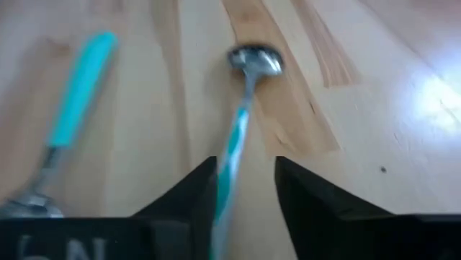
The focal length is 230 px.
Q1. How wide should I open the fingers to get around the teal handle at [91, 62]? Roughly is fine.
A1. about 2 centimeters

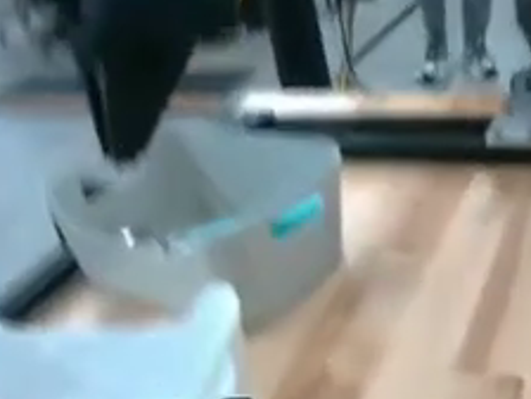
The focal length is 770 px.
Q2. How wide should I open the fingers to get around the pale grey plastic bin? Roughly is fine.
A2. about 22 centimeters

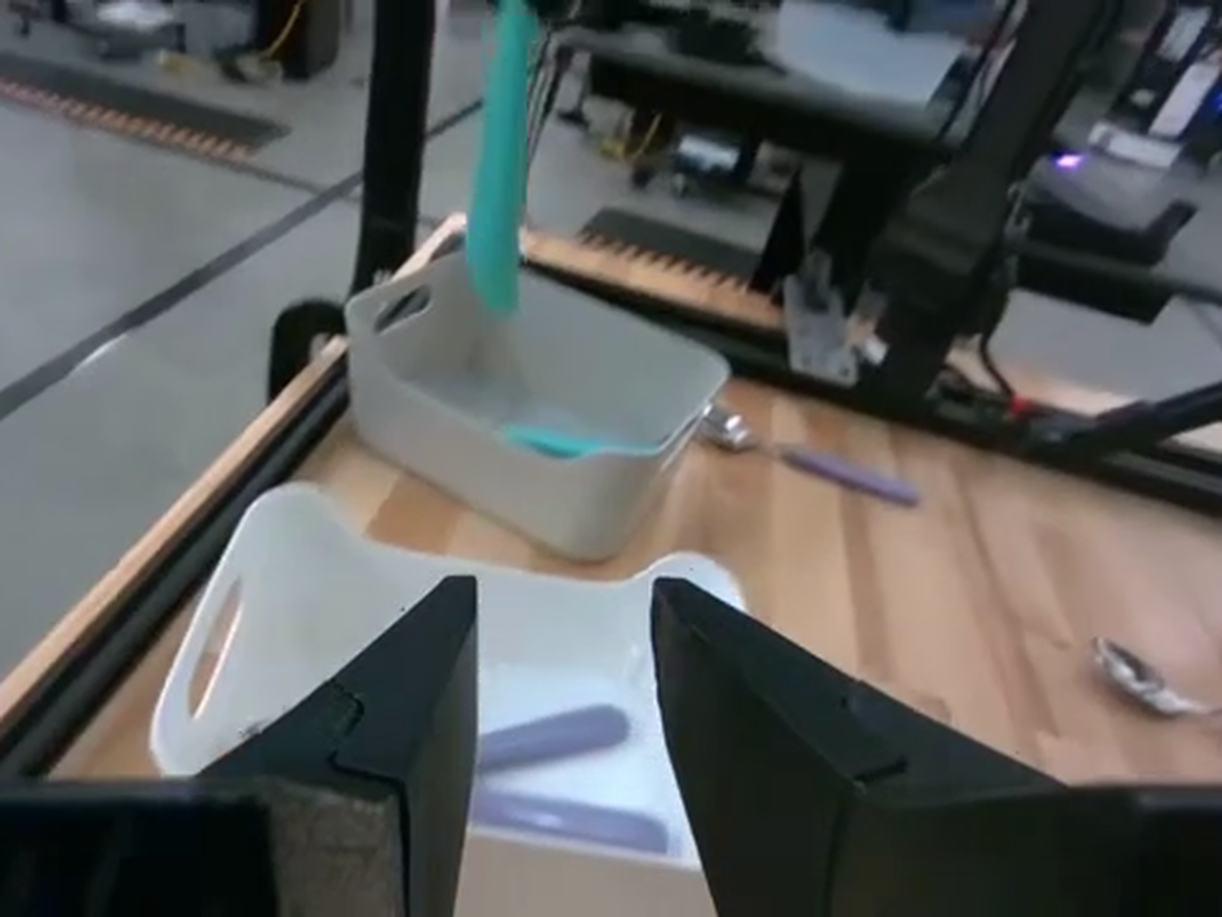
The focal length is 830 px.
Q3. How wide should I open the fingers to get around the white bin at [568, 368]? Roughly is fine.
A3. about 20 centimeters

